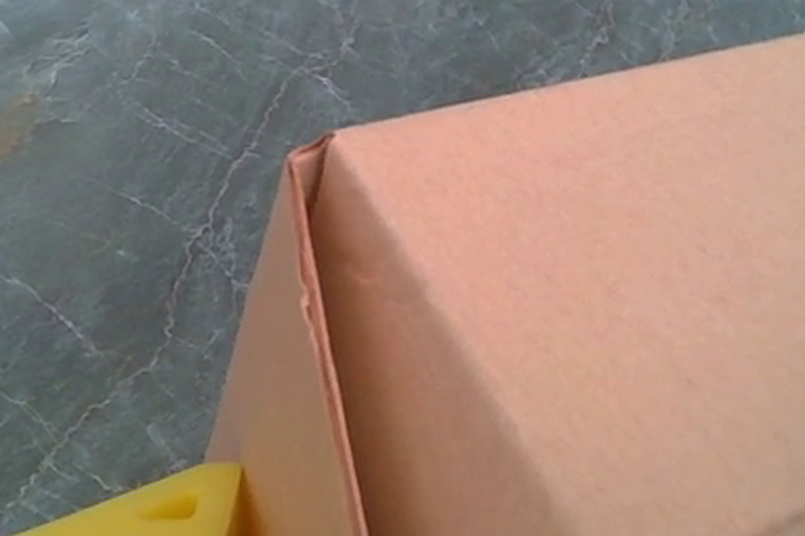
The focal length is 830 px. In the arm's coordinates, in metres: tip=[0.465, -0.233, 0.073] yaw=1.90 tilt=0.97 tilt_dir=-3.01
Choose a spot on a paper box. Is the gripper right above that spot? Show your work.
Paper box: at (627, 324)
Spot straight below the gripper: (311, 503)
Gap right in the image ≈ 0.010 m
Gap up in the image ≈ 0.006 m
Image right, in the arm's axes = (cos(yaw), sin(yaw)) = (cos(1.90), sin(1.90)) = (-0.323, 0.946)
Image up, in the arm's axes = (-sin(yaw), cos(yaw)) = (-0.946, -0.323)
Move = gap right * image right + gap up * image up = 0.010 * (-0.323, 0.946) + 0.006 * (-0.946, -0.323) = (-0.009, 0.008) m
Goal = tip + move = (0.465, -0.233) + (-0.009, 0.008) = (0.456, -0.225) m
Length of the move = sqrt((-0.009)^2 + 0.008^2) = 0.012 m
Lined up (within 0.02 m)? 0.012 < 0.02, so yes
